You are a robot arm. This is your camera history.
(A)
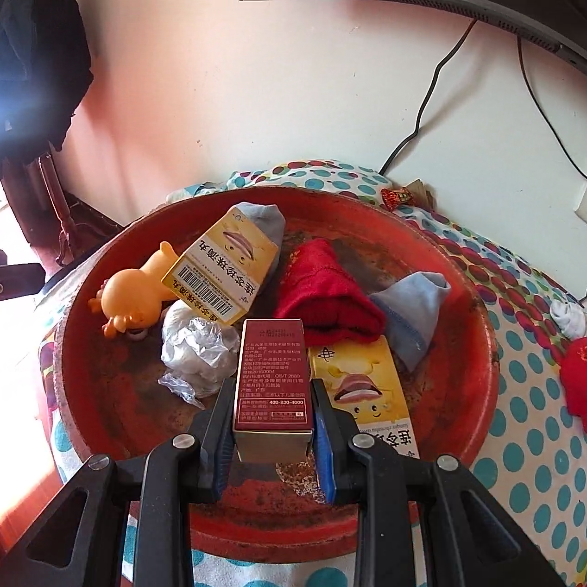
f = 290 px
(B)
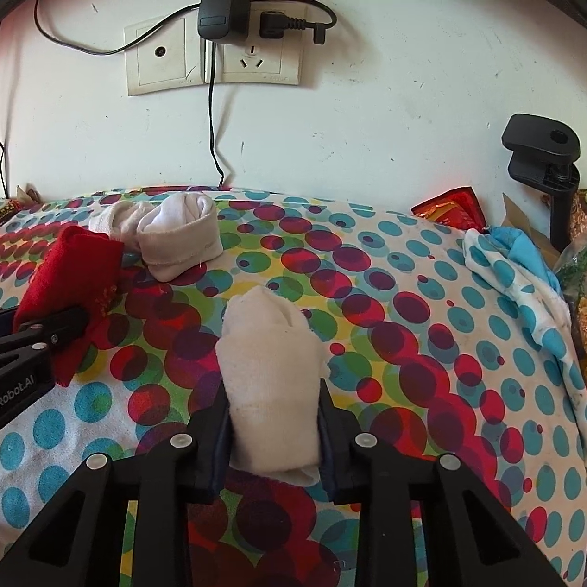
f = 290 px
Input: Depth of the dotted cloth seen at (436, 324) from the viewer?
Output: 0.168 m.
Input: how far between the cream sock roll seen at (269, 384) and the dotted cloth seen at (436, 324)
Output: 0.138 m.
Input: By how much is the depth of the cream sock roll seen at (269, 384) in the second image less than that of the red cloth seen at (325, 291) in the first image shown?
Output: 0.065 m.
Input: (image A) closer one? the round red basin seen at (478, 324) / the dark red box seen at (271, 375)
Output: The dark red box.
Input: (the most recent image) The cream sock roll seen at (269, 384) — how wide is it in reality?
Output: 0.033 m.
